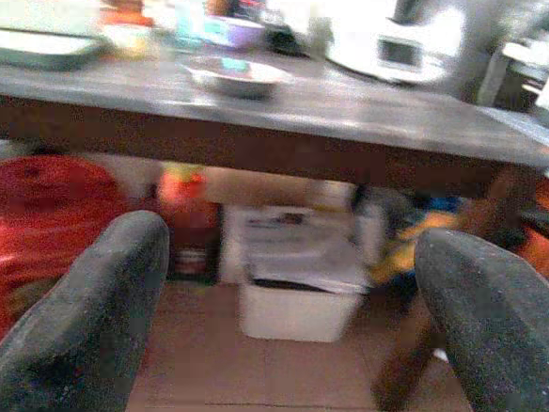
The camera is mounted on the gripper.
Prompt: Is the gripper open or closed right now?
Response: The gripper is open.

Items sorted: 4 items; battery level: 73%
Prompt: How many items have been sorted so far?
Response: So far, 4 items have been sorted.

Prompt: The spot at [474, 385] or the spot at [324, 310]: which one is nearer the camera?
Response: The spot at [474, 385].

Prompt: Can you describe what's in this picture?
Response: It's a blurry view of a cluttered counter with a shallow metal bowl and other items on top, and a red object, a bottle and a white bin stored on the tiled floor underneath.

Prompt: which one is more distant the spot at [118, 260] or the spot at [80, 72]
Response: The spot at [80, 72].

Prompt: From where this photo was taken, how far away is the white box @ [298, 303]?
Response: 96.8cm.

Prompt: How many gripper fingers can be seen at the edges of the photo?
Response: Two fingers.

